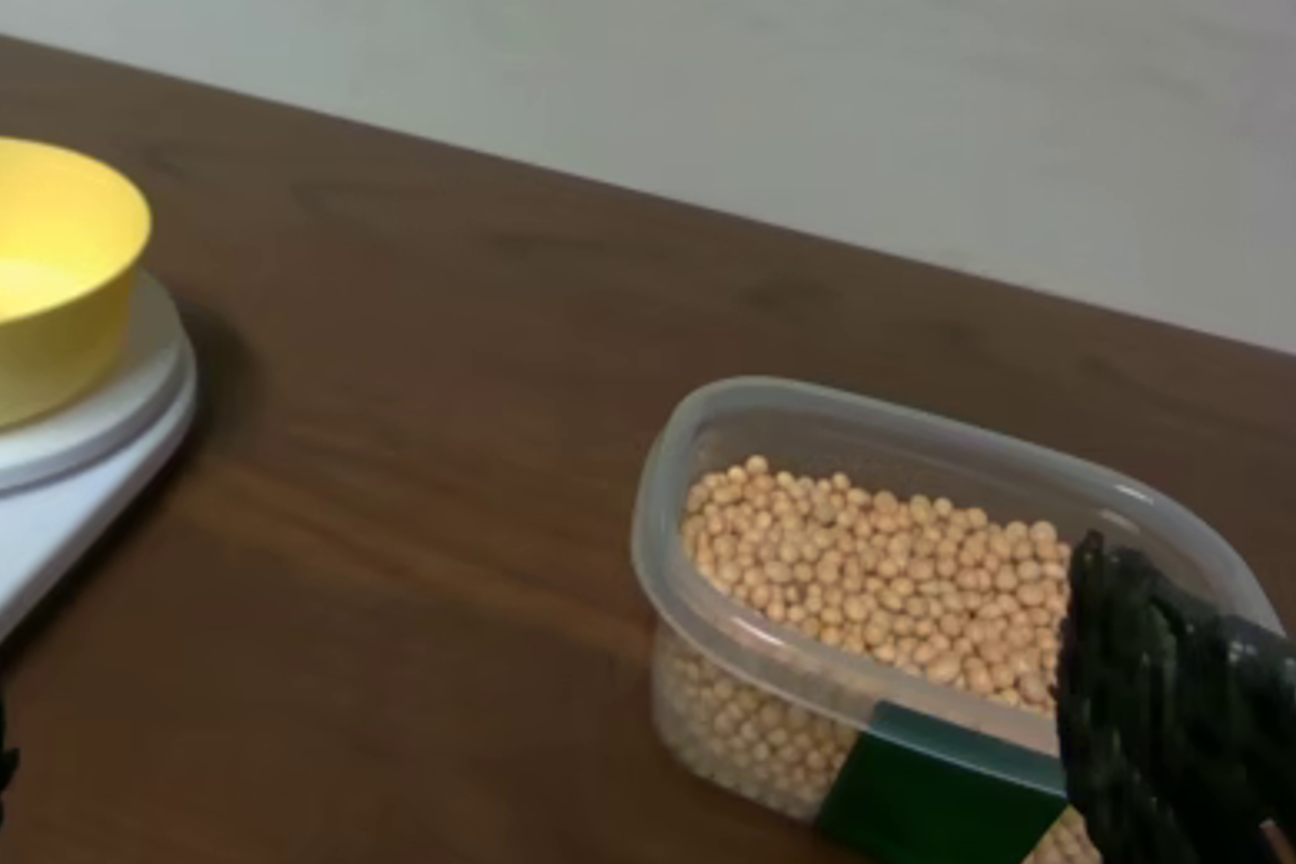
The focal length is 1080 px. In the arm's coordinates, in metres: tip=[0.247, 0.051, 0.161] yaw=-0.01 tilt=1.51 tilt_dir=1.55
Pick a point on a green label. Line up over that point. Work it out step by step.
Green label: at (948, 795)
Spot straight below the gripper: below the image
Gap right in the image ≈ 0.119 m
Gap up in the image ≈ 0.091 m
Image right, in the arm's axes = (cos(yaw), sin(yaw)) = (cos(-0.01), sin(-0.01)) = (1.000, -0.010)
Image up, in the arm's axes = (-sin(yaw), cos(yaw)) = (0.010, 1.000)
Move = gap right × image right + gap up × image up = 0.119 × (1.000, -0.010) + 0.091 × (0.010, 1.000) = (0.120, 0.090) m
Goal = tip + move = (0.247, 0.051) + (0.120, 0.090) = (0.367, 0.141) m
Length of the move = √(0.120² + 0.090²) = 0.150 m
Lined up before the move (within 0.02 m)? 0.150 ≥ 0.02, so no
